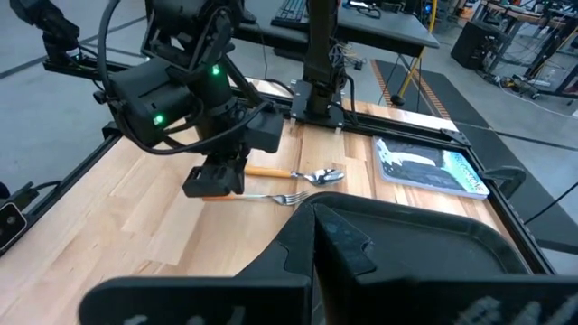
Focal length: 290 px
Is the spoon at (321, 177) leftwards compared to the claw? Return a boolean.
false
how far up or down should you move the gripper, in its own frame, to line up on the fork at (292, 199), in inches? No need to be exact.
down by 7 inches
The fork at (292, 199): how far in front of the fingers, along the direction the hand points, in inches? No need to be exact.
roughly 14 inches
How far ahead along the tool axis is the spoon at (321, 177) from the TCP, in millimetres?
roughly 414 millimetres
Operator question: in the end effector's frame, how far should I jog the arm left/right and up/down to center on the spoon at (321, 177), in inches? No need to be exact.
right by 2 inches, down by 6 inches
